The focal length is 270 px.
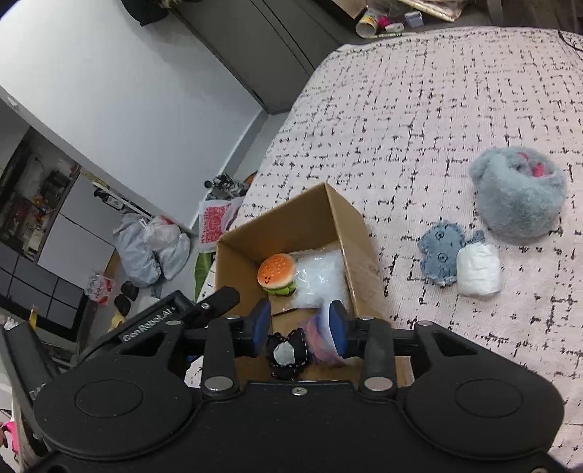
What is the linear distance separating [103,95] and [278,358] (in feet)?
4.314

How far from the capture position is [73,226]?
1680 mm

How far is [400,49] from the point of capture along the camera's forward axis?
437 mm

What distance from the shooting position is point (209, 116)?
1.326 m

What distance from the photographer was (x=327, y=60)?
0.575 meters

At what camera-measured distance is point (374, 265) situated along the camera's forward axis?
258 mm

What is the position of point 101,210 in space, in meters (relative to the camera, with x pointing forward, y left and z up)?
(1.874, 1.691, 0.255)

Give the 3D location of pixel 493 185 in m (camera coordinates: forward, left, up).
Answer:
(0.185, -0.164, 0.047)

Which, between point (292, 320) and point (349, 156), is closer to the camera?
point (292, 320)

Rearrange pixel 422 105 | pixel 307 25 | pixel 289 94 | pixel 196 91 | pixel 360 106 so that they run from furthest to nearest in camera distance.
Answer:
pixel 289 94 → pixel 196 91 → pixel 307 25 → pixel 360 106 → pixel 422 105

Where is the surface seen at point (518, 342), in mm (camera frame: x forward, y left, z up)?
(161, -184, -85)

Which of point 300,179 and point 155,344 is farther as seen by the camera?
point 300,179

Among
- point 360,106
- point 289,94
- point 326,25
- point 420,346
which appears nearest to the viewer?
point 420,346

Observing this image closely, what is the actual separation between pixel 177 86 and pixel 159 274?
1.001 metres

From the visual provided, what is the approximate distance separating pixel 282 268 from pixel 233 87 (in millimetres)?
1484

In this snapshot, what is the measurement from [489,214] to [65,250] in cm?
257.3

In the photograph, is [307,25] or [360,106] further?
[307,25]

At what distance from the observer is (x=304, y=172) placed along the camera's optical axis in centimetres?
42.6

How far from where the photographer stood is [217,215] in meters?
1.156

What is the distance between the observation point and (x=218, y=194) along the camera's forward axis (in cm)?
130.0

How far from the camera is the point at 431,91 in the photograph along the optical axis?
347 mm

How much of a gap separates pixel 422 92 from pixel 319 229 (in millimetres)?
290

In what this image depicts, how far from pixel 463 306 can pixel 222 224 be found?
1.016 meters
